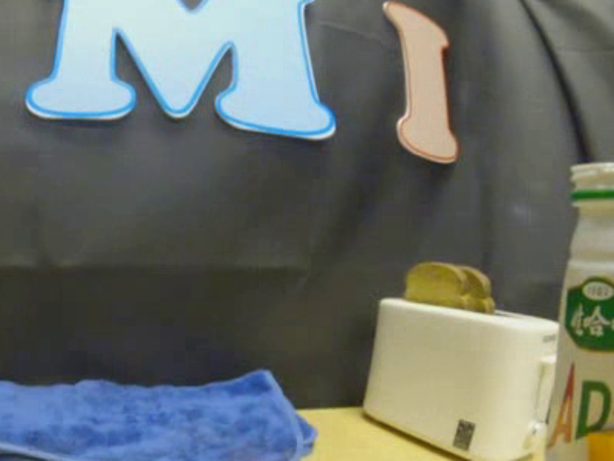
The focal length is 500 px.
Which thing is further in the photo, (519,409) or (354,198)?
(354,198)

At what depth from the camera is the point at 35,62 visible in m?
0.520

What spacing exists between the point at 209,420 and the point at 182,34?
1.836 ft

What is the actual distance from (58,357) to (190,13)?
1.861ft

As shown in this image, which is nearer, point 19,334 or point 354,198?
point 19,334

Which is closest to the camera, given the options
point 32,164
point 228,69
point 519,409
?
point 519,409

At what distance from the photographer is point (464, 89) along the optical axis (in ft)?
2.804

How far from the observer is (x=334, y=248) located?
66.8 centimetres

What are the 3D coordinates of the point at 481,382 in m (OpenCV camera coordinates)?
(0.193, 0.158, 0.466)

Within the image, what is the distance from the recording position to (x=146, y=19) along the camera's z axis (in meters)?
0.600

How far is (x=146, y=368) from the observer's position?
21.07 inches

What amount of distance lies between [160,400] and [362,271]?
1.124ft

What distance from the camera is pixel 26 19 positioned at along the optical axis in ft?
1.727

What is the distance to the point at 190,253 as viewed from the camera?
0.571 m

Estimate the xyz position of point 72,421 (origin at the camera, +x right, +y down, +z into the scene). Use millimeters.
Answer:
(-216, 205, 385)

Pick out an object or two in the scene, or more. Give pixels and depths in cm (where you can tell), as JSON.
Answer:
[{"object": "bottle", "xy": [611, 368]}, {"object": "folded blue towel", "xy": [133, 425], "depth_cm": 41.4}, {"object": "white toaster", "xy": [461, 375], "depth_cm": 48.8}]

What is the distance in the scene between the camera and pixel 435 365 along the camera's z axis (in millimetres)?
525

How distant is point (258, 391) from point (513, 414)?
0.303 metres
